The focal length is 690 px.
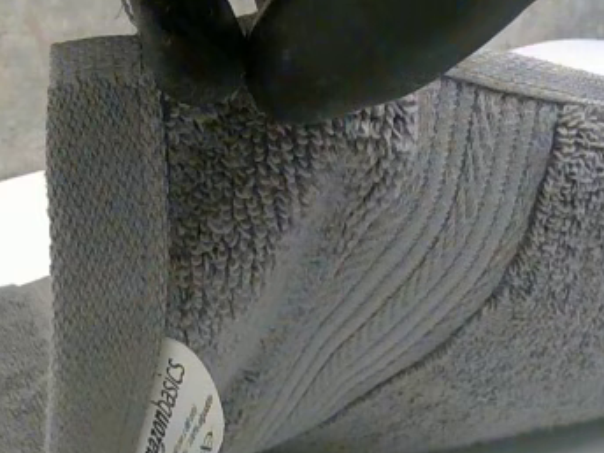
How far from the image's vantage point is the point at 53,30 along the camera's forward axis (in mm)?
663

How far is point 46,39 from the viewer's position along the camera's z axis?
661 mm

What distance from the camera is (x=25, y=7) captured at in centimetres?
64.2

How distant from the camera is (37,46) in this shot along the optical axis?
2.161ft

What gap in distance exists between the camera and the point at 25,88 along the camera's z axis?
2.179 ft

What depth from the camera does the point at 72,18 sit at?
2.198 feet

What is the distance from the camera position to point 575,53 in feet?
3.055
